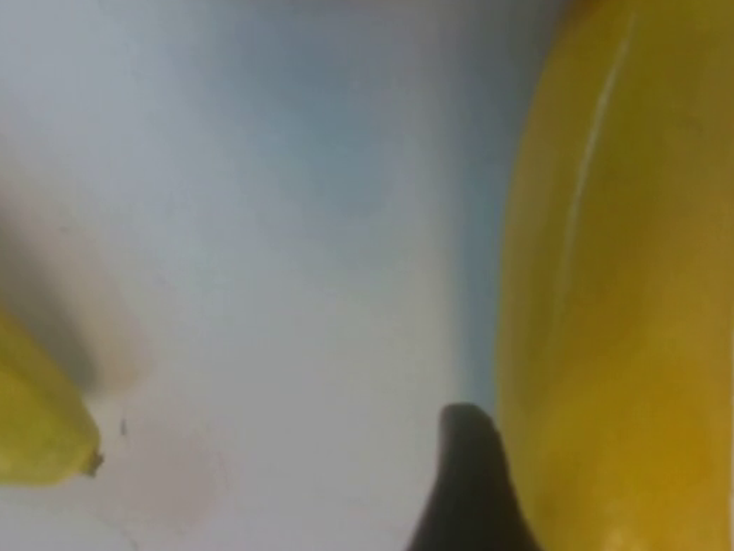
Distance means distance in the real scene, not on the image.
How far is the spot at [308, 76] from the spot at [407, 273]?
4.9 centimeters
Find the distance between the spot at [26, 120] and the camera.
20.2 centimeters
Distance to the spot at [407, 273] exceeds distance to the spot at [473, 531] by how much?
11.0 centimeters
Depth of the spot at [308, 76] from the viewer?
19.4 centimeters
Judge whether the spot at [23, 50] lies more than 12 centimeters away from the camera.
yep
